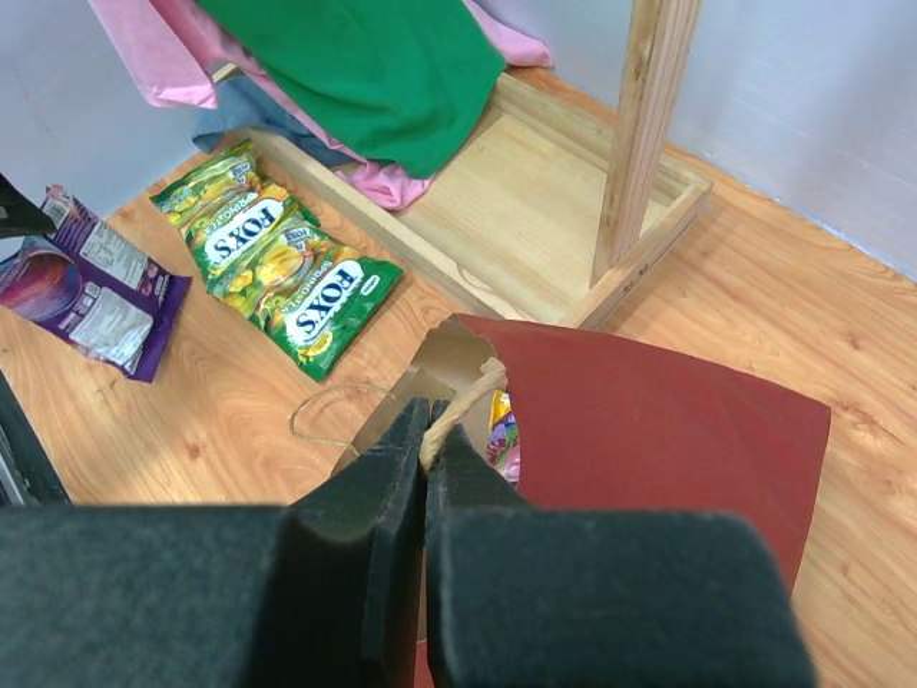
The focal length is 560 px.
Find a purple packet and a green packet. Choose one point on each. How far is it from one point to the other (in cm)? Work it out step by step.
Purple packet: pixel (78, 280), depth ≈ 49.7 cm
Green packet: pixel (307, 287), depth ≈ 56.0 cm
Offset in the image plane ≈ 19.2 cm
Depth offset = 56.0 − 49.7 = 6.3 cm
Distance = √(offset in the image plane² + depth offset²) = √(19.2² + 6.3²) = 20.2 cm
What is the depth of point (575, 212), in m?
0.586
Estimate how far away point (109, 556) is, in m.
0.031
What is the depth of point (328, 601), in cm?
4.5
